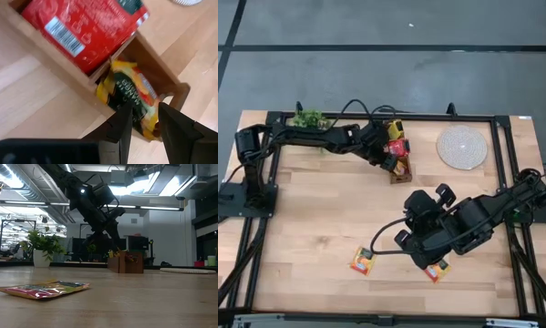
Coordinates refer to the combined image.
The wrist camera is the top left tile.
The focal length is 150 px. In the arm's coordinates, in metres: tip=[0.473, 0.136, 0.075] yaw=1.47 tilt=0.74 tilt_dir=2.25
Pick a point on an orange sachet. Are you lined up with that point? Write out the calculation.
Orange sachet: at (130, 91)
Where the gripper would land, going straight down: (103, 107)
Offset right in the picture: about 0.002 m
Offset up in the picture: about 0.015 m
Picture right, in the arm's axes = (cos(yaw), sin(yaw)) = (cos(1.47), sin(1.47)) = (0.101, 0.995)
Picture up, in the arm's axes = (-sin(yaw), cos(yaw)) = (-0.995, 0.101)
Move = offset right * picture right + offset up * picture up = 0.002 * (0.101, 0.995) + 0.015 * (-0.995, 0.101) = (-0.015, 0.004) m
Target = tip + move = (0.473, 0.136) + (-0.015, 0.004) = (0.458, 0.140) m
Length of the move = sqrt((-0.015)^2 + 0.004^2) = 0.016 m
Lined up (within 0.02 m)? 0.016 < 0.02, so yes
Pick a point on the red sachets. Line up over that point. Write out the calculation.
Red sachets: at (87, 27)
Where the gripper would land, going straight down: (103, 107)
Offset right in the picture: about -0.037 m
Offset up in the picture: about 0.066 m
Picture right, in the arm's axes = (cos(yaw), sin(yaw)) = (cos(1.47), sin(1.47)) = (0.101, 0.995)
Picture up, in the arm's axes = (-sin(yaw), cos(yaw)) = (-0.995, 0.101)
Move = offset right * picture right + offset up * picture up = -0.037 * (0.101, 0.995) + 0.066 * (-0.995, 0.101) = (-0.069, -0.030) m
Target = tip + move = (0.473, 0.136) + (-0.069, -0.030) = (0.404, 0.106) m
Length of the move = sqrt((-0.069)^2 + (-0.030)^2) = 0.075 m
Lined up to begin with (within 0.02 m)? 0.075 >= 0.02, so no
